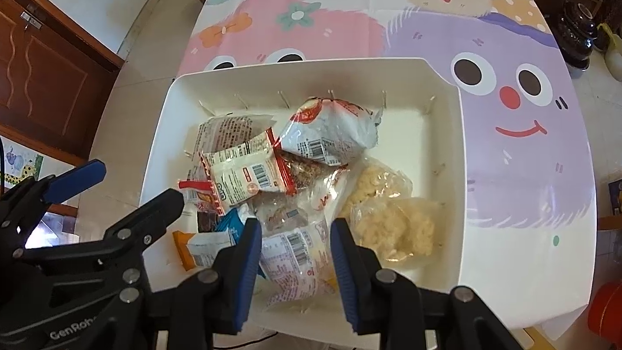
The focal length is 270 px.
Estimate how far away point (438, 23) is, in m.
0.309
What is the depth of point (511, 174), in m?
0.227
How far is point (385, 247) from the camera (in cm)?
20.7
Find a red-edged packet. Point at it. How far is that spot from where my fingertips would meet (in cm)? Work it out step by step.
Where the fingertips would meet: at (297, 229), depth ≈ 12.9 cm
Red-edged packet: at (251, 168), depth ≈ 26.6 cm
Ahead = object depth − fingertip depth = 26.6 − 12.9 = 13.7 cm
Right of the fingertips ≈ -4.5 cm
Down from the fingertips ≈ -2.5 cm
Straight-line distance = √(ahead² + right² + down²) = √(13.7² + (-4.5)² + (-2.5)²) = 14.6 cm
